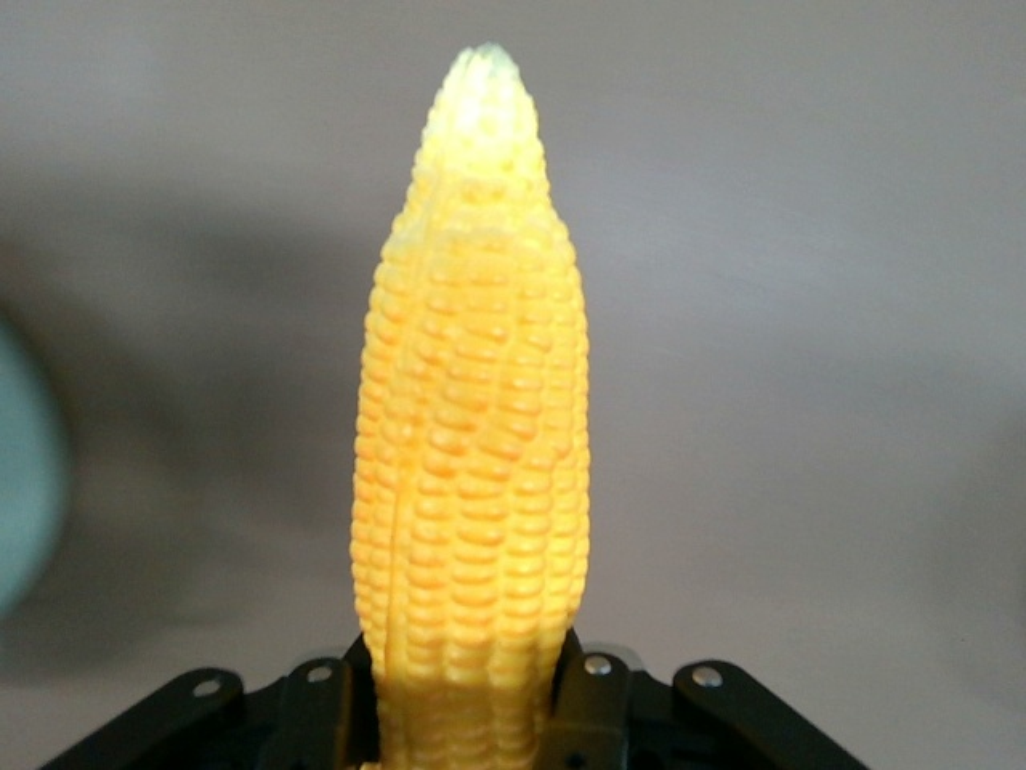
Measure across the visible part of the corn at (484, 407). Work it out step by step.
Physical span ≈ 4.2 cm
Endpoints: (360, 406), (586, 409)
Span in pixels = √((586 − 360)² + (409 − 406)²) = 226 px
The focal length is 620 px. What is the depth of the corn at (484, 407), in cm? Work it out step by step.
Depth = focal length × physical span / span in pixels = 620 × 4.2 / 226 = 11.5 cm
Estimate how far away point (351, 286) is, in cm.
33.8
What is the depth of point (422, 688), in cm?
11.5
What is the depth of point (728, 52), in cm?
32.0
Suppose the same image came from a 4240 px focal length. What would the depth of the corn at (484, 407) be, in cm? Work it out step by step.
Depth = focal length × physical span / span in pixels = 4240 × 4.2 / 226 = 78.8 cm
